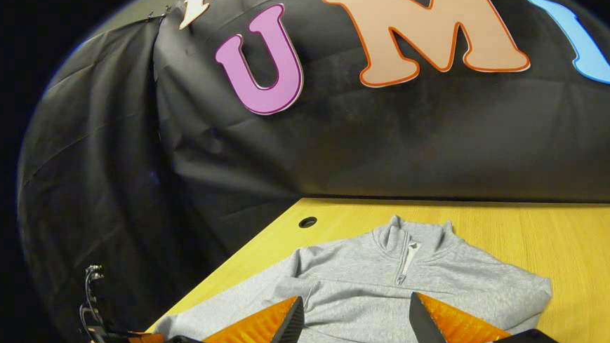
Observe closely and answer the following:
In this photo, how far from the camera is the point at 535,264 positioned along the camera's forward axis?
18.6cm

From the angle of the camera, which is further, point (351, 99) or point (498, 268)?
point (351, 99)

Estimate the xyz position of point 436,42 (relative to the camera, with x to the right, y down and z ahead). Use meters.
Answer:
(0.229, -0.306, 0.319)

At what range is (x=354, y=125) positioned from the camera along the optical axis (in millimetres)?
505

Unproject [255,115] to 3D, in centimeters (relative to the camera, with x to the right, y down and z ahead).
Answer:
(-15.0, -18.8, 63.6)

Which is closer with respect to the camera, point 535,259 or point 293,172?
point 535,259

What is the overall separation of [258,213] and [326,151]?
0.41m

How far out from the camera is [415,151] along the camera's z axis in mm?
453

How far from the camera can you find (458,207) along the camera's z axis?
0.43m

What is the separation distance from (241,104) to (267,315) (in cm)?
64.5

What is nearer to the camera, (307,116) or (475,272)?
(475,272)

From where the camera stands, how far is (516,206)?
333mm

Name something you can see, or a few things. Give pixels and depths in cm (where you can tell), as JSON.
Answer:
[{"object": "yellow wooden table", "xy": [590, 255]}, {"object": "grey zip-neck sweatshirt", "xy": [365, 277], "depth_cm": 33.1}]

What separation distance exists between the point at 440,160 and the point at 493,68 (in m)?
0.27

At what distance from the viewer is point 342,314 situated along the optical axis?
0.26m

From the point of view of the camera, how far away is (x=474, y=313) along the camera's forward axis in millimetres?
162

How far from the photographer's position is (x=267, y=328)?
90mm

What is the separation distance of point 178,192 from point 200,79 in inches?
22.46
